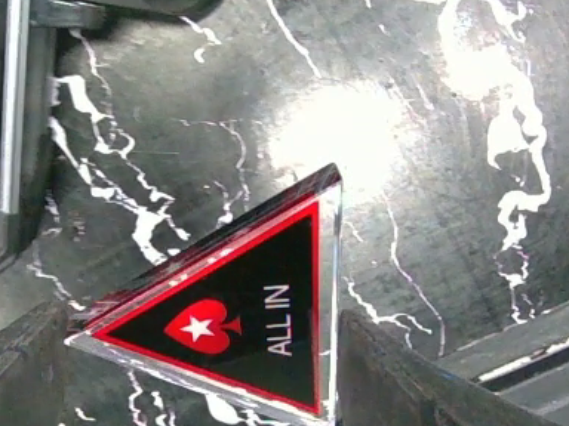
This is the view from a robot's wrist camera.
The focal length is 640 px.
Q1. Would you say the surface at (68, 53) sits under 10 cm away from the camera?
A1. no

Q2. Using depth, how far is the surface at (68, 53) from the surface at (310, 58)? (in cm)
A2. Approximately 8.7 cm.

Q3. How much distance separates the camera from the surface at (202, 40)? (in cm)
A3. It's 23.1 cm away.

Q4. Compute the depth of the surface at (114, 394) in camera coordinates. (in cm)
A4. About 26.3 cm.

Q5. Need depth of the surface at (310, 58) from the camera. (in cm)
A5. The surface at (310, 58) sits about 23.8 cm away.

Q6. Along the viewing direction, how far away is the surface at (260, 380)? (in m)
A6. Roughly 0.151 m from the viewpoint.

